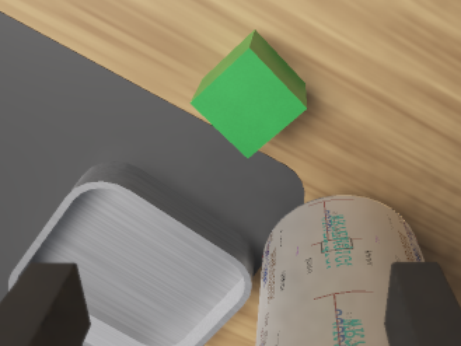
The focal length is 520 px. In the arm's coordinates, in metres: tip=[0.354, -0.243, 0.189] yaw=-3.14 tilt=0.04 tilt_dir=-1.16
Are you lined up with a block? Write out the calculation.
Block: pixel (251, 94)
Where the gripper would land: (260, 127)
Gap right in the picture ≈ -0.003 m
Gap up in the picture ≈ 0.012 m
Picture right, in the arm's axes = (cos(yaw), sin(yaw)) = (cos(-3.14), sin(-3.14)) = (-1.000, -0.002)
Picture up, in the arm's axes = (-sin(yaw), cos(yaw)) = (0.002, -1.000)
Move = gap right × picture right + gap up × picture up = -0.003 × (-1.000, -0.002) + 0.012 × (0.002, -1.000) = (0.003, -0.012) m
Target = tip + move = (0.354, -0.243) + (0.003, -0.012) = (0.357, -0.255) m
Distance to move = √(0.003² + (-0.012)²) = 0.012 m
Lined up (within 0.02 m)? 0.012 < 0.02, so yes
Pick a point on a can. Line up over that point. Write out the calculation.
Can: pixel (329, 304)
Where the gripper would land: (260, 127)
Gap right in the picture ≈ 0.024 m
Gap up in the picture ≈ -0.044 m
Picture right, in the arm's axes = (cos(yaw), sin(yaw)) = (cos(-3.14), sin(-3.14)) = (-1.000, -0.002)
Picture up, in the arm's axes = (-sin(yaw), cos(yaw)) = (0.002, -1.000)
Move = gap right × picture right + gap up × picture up = 0.024 × (-1.000, -0.002) + (-0.044) × (0.002, -1.000) = (-0.024, 0.044) m
Target = tip + move = (0.354, -0.243) + (-0.024, 0.044) = (0.330, -0.199) m
Distance to move = √((-0.024)² + 0.044²) = 0.050 m
Lined up to begin with (within 0.02 m)? 0.050 ≥ 0.02, so no
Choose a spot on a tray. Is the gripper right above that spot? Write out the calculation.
Tray: pixel (145, 266)
Where the gripper would land: (260, 127)
Gap right in the picture ≈ -0.059 m
Gap up in the picture ≈ -0.085 m
Picture right, in the arm's axes = (cos(yaw), sin(yaw)) = (cos(-3.14), sin(-3.14)) = (-1.000, -0.002)
Picture up, in the arm's axes = (-sin(yaw), cos(yaw)) = (0.002, -1.000)
Move = gap right × picture right + gap up × picture up = -0.059 × (-1.000, -0.002) + (-0.085) × (0.002, -1.000) = (0.059, 0.085) m
Target = tip + move = (0.354, -0.243) + (0.059, 0.085) = (0.413, -0.158) m
Distance to move = √(0.059² + 0.085²) = 0.103 m
Lined up (within 0.02 m)? 0.103 ≥ 0.02, so no
